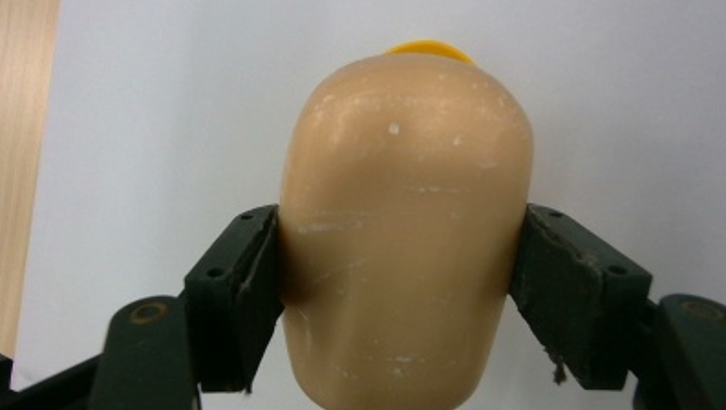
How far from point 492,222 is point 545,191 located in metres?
0.11

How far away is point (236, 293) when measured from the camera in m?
0.07

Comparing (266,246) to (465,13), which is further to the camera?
(465,13)

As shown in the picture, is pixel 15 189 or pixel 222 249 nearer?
pixel 222 249

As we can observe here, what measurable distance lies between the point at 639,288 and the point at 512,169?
0.099 feet

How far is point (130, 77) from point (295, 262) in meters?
0.21

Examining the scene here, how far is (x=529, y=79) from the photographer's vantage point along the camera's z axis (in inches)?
6.84

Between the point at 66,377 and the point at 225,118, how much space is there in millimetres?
175

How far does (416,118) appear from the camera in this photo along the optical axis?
0.07 m

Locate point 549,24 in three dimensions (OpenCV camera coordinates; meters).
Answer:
(0.081, -0.078, 0.170)

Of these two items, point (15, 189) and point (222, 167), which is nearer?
point (222, 167)

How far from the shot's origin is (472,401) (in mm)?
188

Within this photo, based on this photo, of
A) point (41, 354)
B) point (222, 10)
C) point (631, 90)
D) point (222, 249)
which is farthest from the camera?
point (41, 354)

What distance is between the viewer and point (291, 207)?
86 mm

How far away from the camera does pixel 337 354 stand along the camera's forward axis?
0.287 feet

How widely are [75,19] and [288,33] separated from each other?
0.483ft

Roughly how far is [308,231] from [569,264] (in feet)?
0.17

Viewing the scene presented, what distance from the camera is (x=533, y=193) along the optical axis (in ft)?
0.58

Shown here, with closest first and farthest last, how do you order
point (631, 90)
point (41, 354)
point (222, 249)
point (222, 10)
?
1. point (222, 249)
2. point (631, 90)
3. point (222, 10)
4. point (41, 354)

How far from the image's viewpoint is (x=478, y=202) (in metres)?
0.08

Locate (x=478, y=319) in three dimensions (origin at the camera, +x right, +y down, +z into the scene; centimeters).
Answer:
(2.6, 2.6, 8.9)

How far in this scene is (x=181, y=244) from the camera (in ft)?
0.75

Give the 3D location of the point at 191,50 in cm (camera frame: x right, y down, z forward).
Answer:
(-9.7, -8.7, 22.2)
